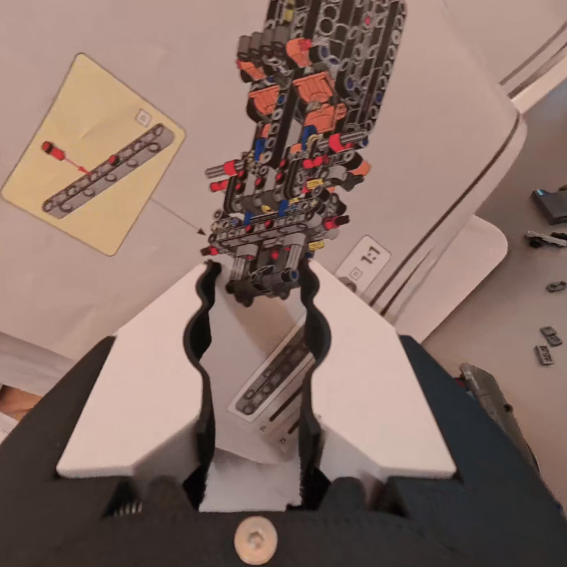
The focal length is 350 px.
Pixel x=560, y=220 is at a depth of 35.5 cm.
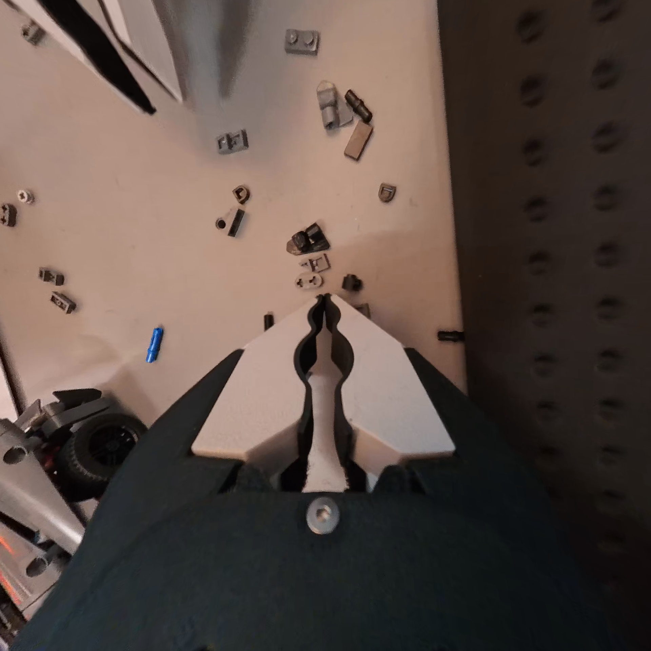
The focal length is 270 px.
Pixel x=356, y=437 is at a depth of 6.9 cm.
